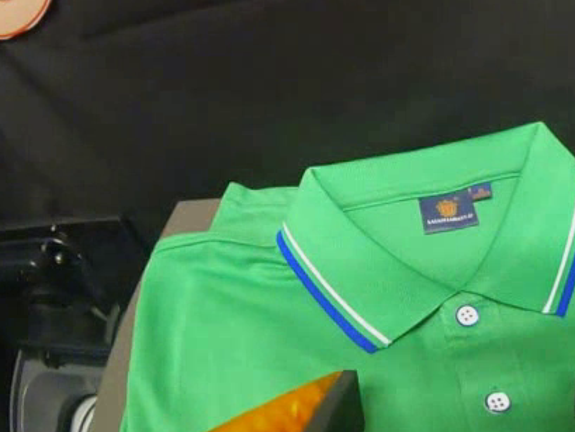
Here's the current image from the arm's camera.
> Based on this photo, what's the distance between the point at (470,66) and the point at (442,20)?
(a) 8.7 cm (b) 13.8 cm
(a) 8.7 cm
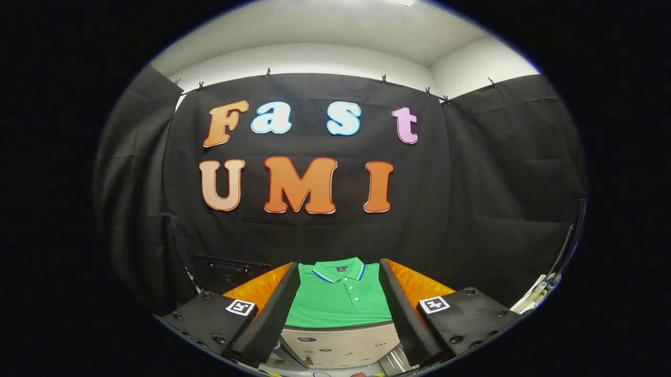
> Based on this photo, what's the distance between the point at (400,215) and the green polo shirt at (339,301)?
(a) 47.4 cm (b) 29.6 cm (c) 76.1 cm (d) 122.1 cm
(c) 76.1 cm
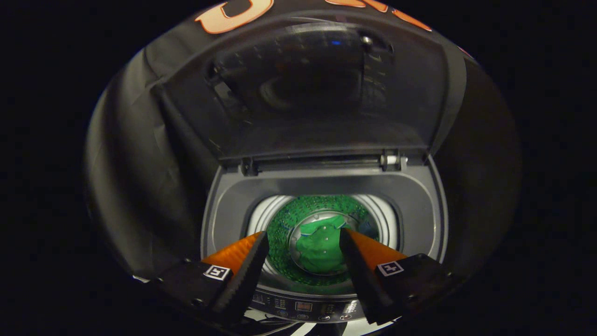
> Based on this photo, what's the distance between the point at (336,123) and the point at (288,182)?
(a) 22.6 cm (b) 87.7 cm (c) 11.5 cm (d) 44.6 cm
(c) 11.5 cm
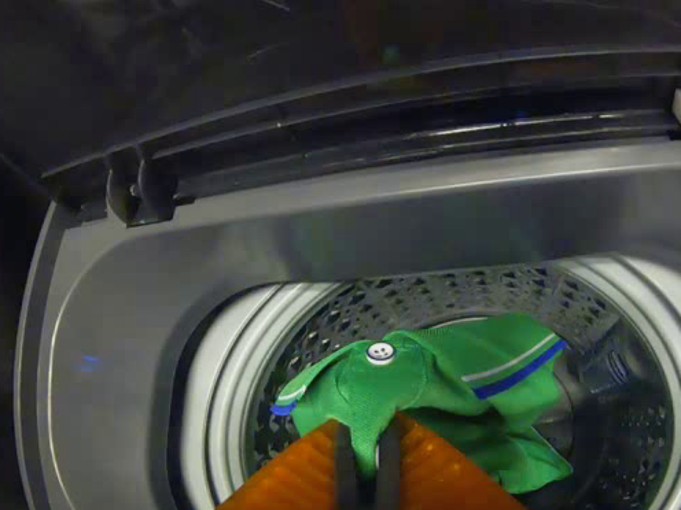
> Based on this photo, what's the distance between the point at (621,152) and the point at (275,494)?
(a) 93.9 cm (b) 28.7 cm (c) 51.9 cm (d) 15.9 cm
(d) 15.9 cm
